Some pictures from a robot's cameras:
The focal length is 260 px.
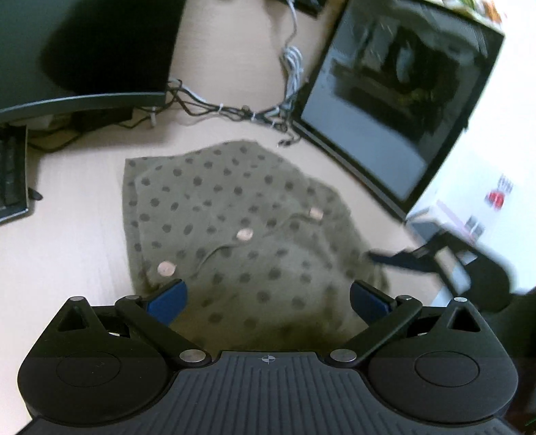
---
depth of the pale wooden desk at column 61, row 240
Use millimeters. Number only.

187

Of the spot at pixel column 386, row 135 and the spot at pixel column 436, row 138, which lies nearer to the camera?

spot at pixel column 436, row 138

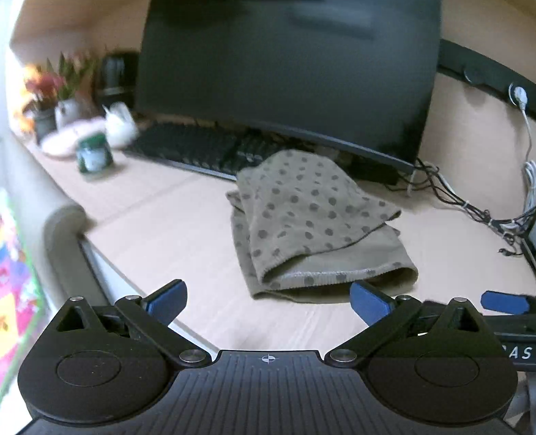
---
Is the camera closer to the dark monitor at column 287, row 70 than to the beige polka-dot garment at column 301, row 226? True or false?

False.

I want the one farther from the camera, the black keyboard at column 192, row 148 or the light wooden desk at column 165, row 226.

black keyboard

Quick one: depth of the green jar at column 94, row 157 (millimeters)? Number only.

399

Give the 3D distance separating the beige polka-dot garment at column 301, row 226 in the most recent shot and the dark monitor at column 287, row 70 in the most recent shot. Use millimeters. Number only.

295

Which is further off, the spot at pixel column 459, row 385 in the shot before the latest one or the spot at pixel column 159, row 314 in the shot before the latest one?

spot at pixel column 159, row 314 in the shot before the latest one

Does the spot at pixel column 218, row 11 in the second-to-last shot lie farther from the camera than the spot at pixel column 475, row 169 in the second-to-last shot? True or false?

False.

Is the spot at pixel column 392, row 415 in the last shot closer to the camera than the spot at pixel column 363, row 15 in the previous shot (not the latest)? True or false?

True.

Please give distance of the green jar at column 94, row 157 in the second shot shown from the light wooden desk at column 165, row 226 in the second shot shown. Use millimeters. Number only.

240

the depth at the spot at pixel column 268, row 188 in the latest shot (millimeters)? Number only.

294

